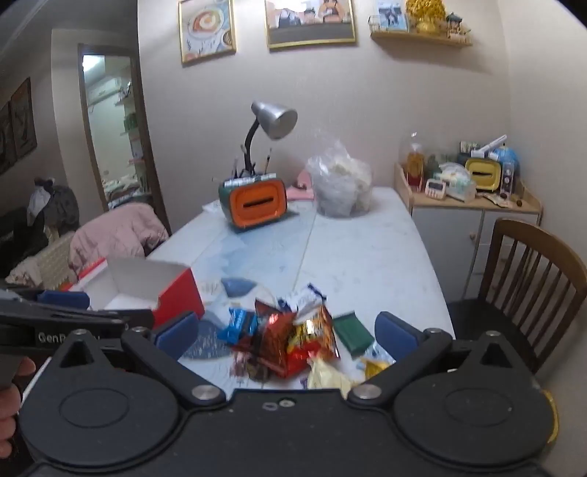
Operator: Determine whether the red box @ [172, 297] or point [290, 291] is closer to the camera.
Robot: That's the red box @ [172, 297].
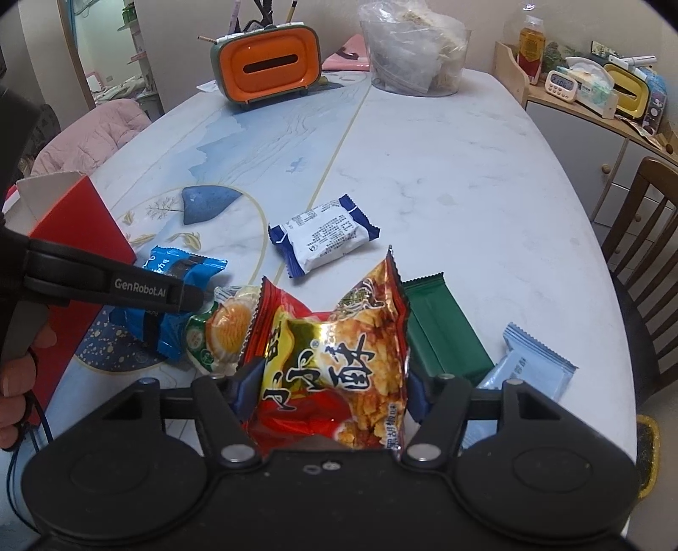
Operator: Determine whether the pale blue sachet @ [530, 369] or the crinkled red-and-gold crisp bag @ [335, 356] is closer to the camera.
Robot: That's the crinkled red-and-gold crisp bag.
